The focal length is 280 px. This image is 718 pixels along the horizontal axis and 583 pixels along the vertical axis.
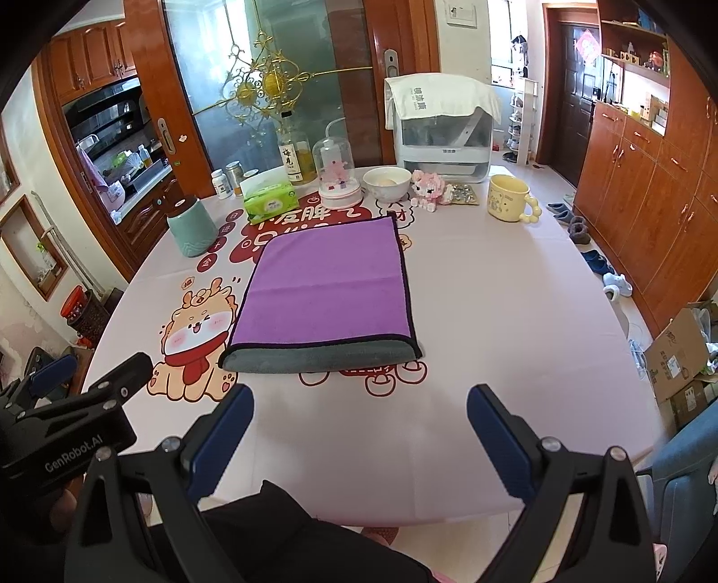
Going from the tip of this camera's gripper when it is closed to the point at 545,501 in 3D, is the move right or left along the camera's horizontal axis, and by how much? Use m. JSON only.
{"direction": "right", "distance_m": 0.048}

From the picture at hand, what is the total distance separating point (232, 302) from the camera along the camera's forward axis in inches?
18.61

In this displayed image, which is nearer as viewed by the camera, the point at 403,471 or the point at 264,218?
the point at 403,471

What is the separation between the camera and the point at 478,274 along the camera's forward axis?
444 millimetres

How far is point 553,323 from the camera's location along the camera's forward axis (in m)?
0.361

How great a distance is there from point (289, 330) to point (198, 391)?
180mm

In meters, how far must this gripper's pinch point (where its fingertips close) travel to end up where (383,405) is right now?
0.216

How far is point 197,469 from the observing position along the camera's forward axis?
63 mm

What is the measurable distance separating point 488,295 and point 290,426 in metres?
0.355

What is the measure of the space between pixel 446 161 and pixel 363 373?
551 millimetres

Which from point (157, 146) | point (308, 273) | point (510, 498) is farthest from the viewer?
point (157, 146)

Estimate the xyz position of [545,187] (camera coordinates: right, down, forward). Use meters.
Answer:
(1.788, -1.164, 2.019)

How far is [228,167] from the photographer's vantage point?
70.3 cm

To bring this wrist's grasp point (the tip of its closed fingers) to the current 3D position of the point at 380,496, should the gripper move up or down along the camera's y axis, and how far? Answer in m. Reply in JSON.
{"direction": "down", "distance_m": 0.176}

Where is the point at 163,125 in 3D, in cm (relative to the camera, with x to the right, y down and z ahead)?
(-70.8, -65.4, 62.3)

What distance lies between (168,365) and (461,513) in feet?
1.654

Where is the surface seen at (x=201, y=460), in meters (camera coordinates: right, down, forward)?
(-0.051, 0.049, 0.067)

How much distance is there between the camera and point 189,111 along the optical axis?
1.952ft

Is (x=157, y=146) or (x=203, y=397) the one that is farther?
(x=157, y=146)

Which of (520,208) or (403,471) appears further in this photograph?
(520,208)

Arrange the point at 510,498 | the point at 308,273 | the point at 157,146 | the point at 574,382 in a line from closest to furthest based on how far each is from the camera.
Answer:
the point at 510,498
the point at 574,382
the point at 308,273
the point at 157,146

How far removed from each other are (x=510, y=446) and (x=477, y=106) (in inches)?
25.85

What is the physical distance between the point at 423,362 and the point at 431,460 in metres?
0.132

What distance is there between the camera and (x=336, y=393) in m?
0.344

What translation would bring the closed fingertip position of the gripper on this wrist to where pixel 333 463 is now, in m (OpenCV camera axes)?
(-0.033, 0.148, 0.157)

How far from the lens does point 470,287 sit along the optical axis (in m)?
0.427

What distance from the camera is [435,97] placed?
471 mm
